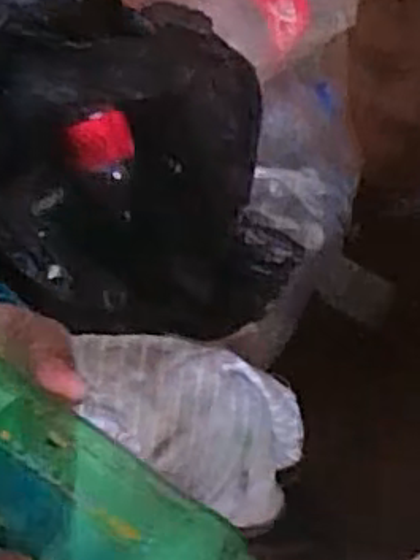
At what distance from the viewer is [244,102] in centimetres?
84.3

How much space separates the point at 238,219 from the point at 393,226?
363 millimetres

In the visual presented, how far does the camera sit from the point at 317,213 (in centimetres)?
97.4

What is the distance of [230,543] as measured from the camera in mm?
291

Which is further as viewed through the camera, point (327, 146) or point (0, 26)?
point (327, 146)

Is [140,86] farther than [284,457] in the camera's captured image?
Yes

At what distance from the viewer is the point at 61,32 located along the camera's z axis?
782mm

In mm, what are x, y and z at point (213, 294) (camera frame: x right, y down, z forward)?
(2, 15, 901)

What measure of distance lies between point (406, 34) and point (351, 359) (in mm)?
452

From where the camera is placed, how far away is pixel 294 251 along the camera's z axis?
0.90m

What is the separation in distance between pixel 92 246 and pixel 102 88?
0.613ft

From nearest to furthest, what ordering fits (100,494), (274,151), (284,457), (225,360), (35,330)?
(100,494)
(35,330)
(225,360)
(284,457)
(274,151)

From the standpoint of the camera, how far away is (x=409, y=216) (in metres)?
1.20

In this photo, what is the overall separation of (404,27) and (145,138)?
54.8cm

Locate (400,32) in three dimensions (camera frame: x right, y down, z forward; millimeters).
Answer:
(252, -330, 1259)

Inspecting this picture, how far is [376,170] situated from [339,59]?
213 mm

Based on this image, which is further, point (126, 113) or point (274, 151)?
point (274, 151)

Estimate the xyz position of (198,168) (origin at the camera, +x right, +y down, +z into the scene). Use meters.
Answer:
(-0.012, -0.107, 0.883)

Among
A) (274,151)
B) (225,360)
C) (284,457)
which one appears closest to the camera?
(225,360)

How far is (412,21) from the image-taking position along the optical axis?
4.179ft

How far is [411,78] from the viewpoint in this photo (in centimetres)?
123.9

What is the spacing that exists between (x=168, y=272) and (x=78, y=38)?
0.798 feet

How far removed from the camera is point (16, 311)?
0.37 metres
